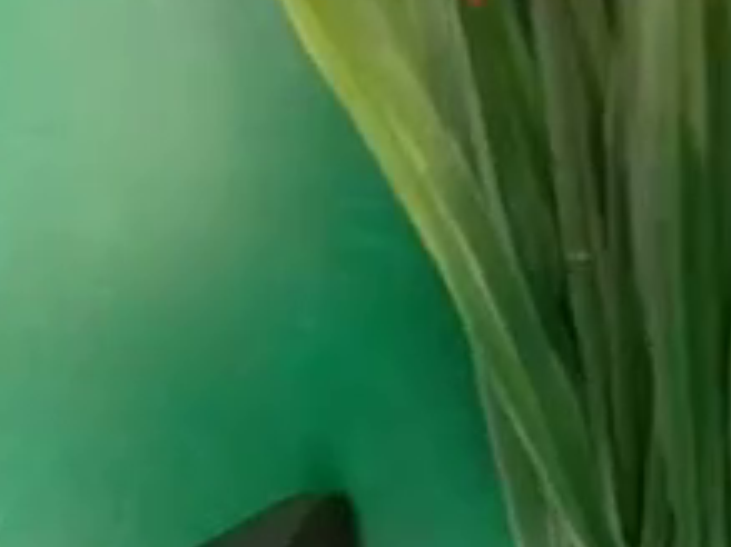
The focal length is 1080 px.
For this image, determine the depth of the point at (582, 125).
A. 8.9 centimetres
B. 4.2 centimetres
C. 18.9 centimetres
A.
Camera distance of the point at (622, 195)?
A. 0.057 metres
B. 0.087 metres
B.
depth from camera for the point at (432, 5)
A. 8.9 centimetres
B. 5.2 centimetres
A.
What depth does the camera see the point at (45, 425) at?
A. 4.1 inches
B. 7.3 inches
A.
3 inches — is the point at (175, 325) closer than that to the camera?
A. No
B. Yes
A.
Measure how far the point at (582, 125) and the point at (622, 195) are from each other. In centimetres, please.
0.7 centimetres.
